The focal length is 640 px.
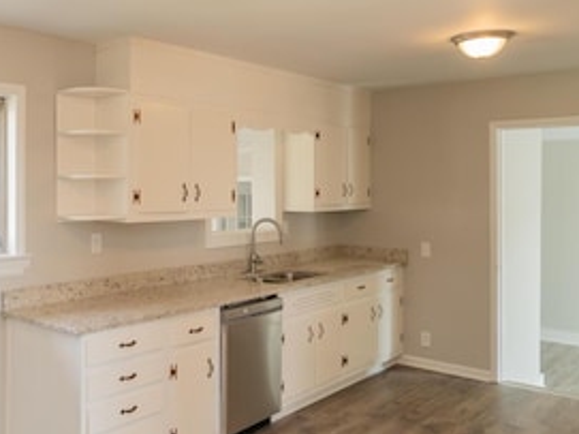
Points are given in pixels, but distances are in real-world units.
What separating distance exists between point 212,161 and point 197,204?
0.32 m

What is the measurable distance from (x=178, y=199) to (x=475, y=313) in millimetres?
2922

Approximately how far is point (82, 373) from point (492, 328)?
368 centimetres

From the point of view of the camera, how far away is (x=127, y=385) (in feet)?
10.7

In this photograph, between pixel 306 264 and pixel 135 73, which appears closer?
pixel 135 73

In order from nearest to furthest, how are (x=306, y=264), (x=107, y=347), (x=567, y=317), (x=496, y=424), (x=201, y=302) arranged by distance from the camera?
(x=107, y=347) < (x=201, y=302) < (x=496, y=424) < (x=306, y=264) < (x=567, y=317)

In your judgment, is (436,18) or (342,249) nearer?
(436,18)

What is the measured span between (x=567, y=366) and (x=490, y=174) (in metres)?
2.34

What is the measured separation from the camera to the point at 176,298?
3.84 m

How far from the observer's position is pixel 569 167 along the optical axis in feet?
25.2

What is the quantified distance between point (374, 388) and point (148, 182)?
8.83 ft

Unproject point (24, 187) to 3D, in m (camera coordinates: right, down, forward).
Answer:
(-1.47, -0.16, 3.37)

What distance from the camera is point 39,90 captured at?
11.3 ft

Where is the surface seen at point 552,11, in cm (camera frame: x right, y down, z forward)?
(127, -103, 348)

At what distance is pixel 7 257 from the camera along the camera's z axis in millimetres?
3278

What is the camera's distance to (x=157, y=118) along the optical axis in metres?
3.79

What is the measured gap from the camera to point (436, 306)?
233 inches

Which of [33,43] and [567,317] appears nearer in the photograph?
[33,43]

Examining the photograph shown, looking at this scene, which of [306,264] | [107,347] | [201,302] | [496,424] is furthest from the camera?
[306,264]

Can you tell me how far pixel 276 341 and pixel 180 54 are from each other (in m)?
1.97

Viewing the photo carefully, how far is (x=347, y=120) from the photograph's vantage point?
19.1 ft

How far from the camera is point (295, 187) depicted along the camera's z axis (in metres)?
5.46

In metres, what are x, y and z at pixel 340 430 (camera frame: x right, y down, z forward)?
(0.29, 1.38, 4.44)
